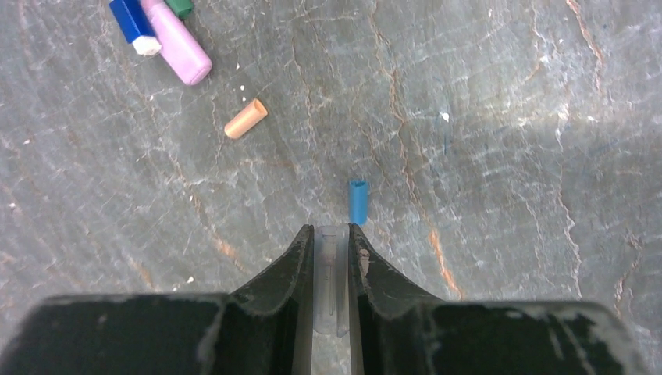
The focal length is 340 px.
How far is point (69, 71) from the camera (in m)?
0.246
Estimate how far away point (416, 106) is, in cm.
20.6
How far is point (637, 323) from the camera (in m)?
0.232
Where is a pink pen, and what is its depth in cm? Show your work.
Pixel: (186, 58)
Opposite edges: (162, 47), (186, 28)
Apparent span = √((186 − 162)² + (47 − 28)²) = 31 px
Real span ≈ 1.9 cm
Depth = focal length × real span ÷ apparent span = 340 × 1.9 ÷ 31 = 20.8 cm
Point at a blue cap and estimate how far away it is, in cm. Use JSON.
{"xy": [357, 183], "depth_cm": 23.1}
